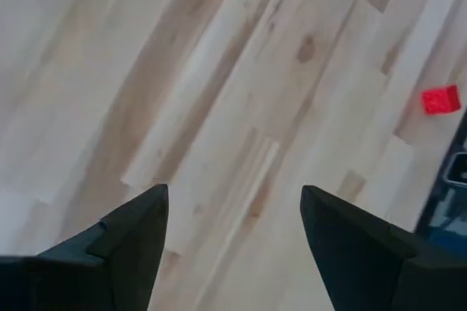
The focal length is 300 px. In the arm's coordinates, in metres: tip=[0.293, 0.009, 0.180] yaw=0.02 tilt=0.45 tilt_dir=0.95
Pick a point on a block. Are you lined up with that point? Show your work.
Block: at (440, 98)
Going straight down, the gripper lands at: (170, 169)
Gap right in the image ≈ 0.330 m
Gap up in the image ≈ 0.080 m
Image right, in the arm's axes = (cos(yaw), sin(yaw)) = (cos(0.02), sin(0.02)) = (1.000, 0.020)
Image up, in the arm's axes = (-sin(yaw), cos(yaw)) = (-0.020, 1.000)
Move = gap right × image right + gap up × image up = 0.330 × (1.000, 0.020) + 0.080 × (-0.020, 1.000) = (0.328, 0.087) m
Goal = tip + move = (0.293, 0.009) + (0.328, 0.087) = (0.621, 0.096) m
Length of the move = √(0.328² + 0.087²) = 0.339 m
Lined up (within 0.02 m)? 0.339 ≥ 0.02, so no
